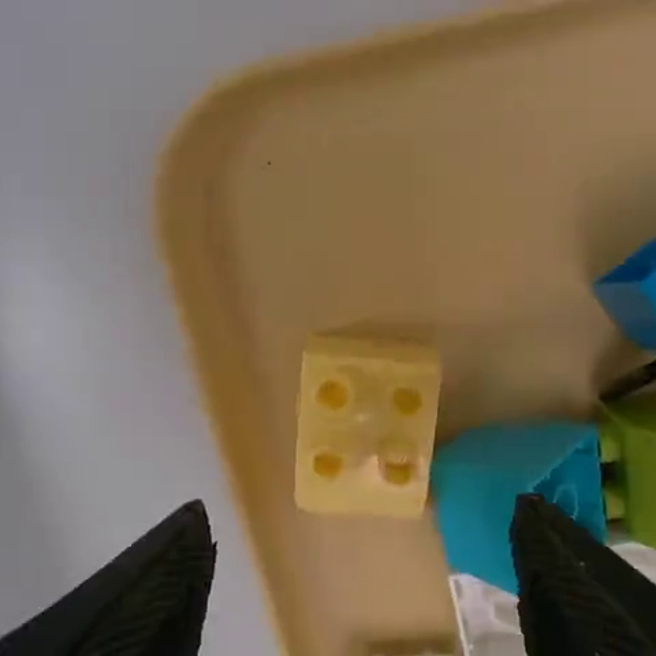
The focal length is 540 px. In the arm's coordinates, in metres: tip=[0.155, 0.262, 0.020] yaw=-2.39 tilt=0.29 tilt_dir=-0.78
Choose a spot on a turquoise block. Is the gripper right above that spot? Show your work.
Turquoise block: at (496, 463)
Where the gripper would land: (365, 455)
Offset right in the image ~ 0.033 m
Offset up in the image ~ -0.003 m
Image right, in the arm's axes = (cos(yaw), sin(yaw)) = (cos(-2.39), sin(-2.39)) = (-0.731, -0.683)
Image up, in the arm's axes = (-sin(yaw), cos(yaw)) = (0.683, -0.731)
Move = offset right * image right + offset up * image up = 0.033 * (-0.731, -0.683) + (-0.003) * (0.683, -0.731) = (-0.026, -0.020) m
Target = tip + move = (0.155, 0.262) + (-0.026, -0.020) = (0.129, 0.242) m
Length of the move = sqrt((-0.026)**2 + (-0.020)**2) = 0.033 m
Lined up (within 0.02 m)? 0.033 >= 0.02, so no
